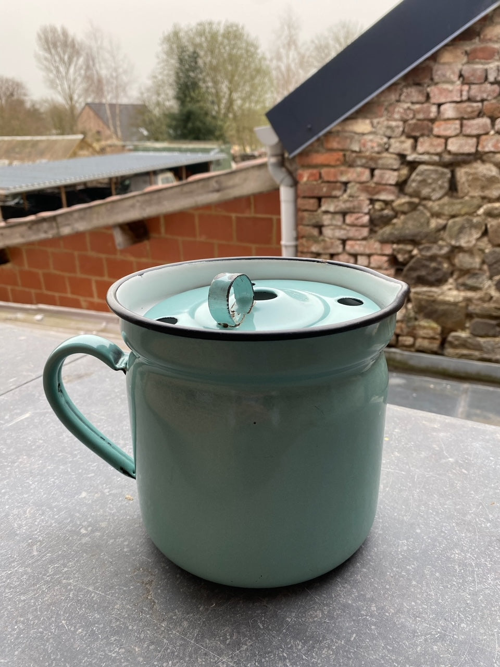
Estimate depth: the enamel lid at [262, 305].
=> around 37.3 cm
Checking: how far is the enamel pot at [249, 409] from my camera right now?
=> around 33.0 cm
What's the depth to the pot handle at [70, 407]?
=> around 39.5 cm
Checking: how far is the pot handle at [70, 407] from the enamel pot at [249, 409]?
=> around 12.5 cm
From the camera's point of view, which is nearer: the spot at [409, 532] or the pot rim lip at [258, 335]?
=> the pot rim lip at [258, 335]
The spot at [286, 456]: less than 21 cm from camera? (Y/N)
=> N
